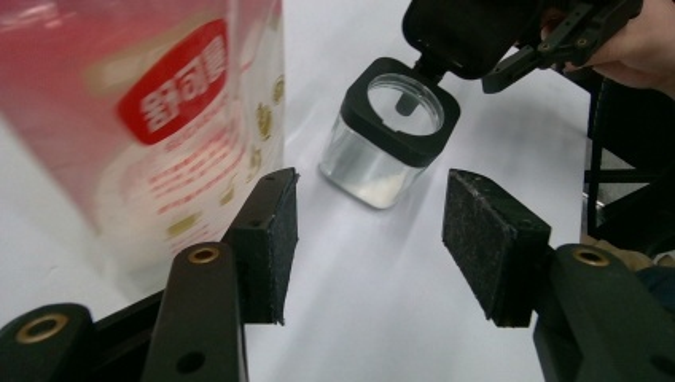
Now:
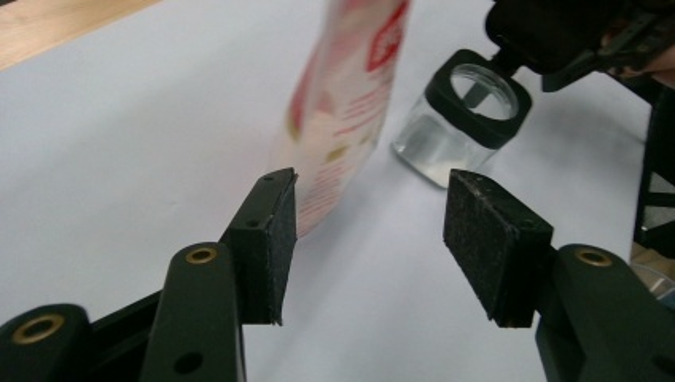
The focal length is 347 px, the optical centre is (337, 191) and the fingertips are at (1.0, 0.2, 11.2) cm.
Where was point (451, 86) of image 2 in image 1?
[368, 102]
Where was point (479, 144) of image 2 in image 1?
[404, 163]
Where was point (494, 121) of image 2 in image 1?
[417, 138]
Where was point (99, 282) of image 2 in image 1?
out of view
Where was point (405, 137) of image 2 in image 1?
[333, 156]
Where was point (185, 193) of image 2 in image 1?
[70, 252]
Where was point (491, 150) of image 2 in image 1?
[418, 169]
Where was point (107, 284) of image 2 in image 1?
out of view
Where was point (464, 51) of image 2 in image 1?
[384, 60]
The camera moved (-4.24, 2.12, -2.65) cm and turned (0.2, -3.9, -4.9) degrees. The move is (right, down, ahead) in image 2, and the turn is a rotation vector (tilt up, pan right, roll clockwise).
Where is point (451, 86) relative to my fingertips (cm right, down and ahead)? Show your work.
Match in image 1: (368, 102)
Lens distortion: small
Corrected for the turn = (368, 102) rotated by (-0.2, 3.9, 4.9) degrees = (399, 106)
Shift in x = 399 - 451 = -52 px
Pixels from centre = 399 - 337 = 62 px
Depth = (focal length × move right - pixels from centre × move ahead) / shift = (347 × (-4.24) - 62 × (-2.65)) / (-52) = (-1471.28 - (-164.3)) / (-52) = -1306.98 / (-52) = 25.1 cm
Right of the camera = (x - centre x) × depth / focal length = (451 - 337) × 25.1 / 347 = 8.2 cm
Down from the camera = (y - centre y) × depth / focal length = (86 - 191) × 25.1 / 347 = -7.6 cm
Offset = (right, down, depth) - fingertips = (8.2, -7.6, 25.1) - (1.0, 0.2, 11.2) = (7.2, -7.8, 13.9) cm
Would the fingertips close on that exact spot? no
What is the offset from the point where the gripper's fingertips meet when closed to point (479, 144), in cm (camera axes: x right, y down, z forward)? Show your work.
Match in image 1: (404, 163)
Lens distortion: small
Corrected for the turn = (404, 163) rotated by (-0.2, 3.9, 4.9) degrees = (431, 171)
Shift in x = 431 - 479 = -48 px
Pixels from centre = 431 - 337 = 94 px
Depth = (focal length × move right - pixels from centre × move ahead) / shift = (347 × (-4.24) - 94 × (-2.65)) / (-48) = (-1471.28 - (-249.1)) / (-48) = -1222.18 / (-48) = 25.5 cm
Right of the camera = (x - centre x) × depth / focal length = (479 - 337) × 25.5 / 347 = 10.4 cm
Down from the camera = (y - centre y) × depth / focal length = (144 - 191) × 25.5 / 347 = -3.5 cm
Offset = (right, down, depth) - fingertips = (10.4, -3.5, 25.5) - (1.0, 0.2, 11.2) = (9.4, -3.7, 14.3) cm
Would the fingertips close on that exact spot? no
